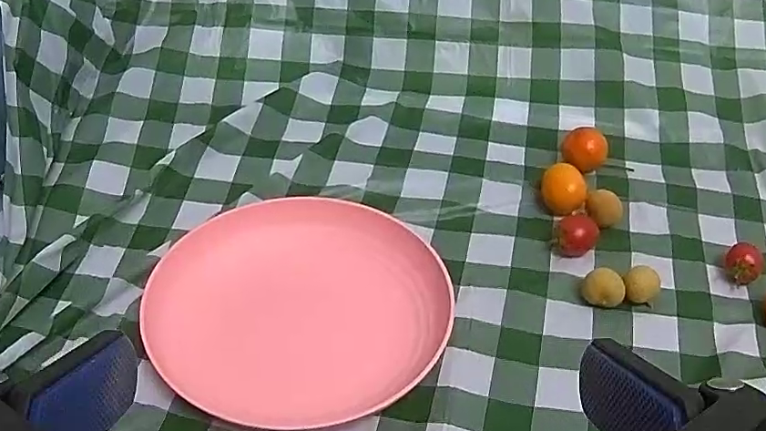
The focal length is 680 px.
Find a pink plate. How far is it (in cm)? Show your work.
Location: (302, 312)
Opposite edges: (140, 314), (453, 314)
Apparent span = 453 - 140 = 313 px
Actual span ≈ 19.6 cm
Distance from the camera = focal length * actual span / apparent span = 680 * 19.6 / 313 = 42.6 cm
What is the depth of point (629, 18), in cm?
61.8
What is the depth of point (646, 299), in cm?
42.8
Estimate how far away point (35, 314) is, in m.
0.427
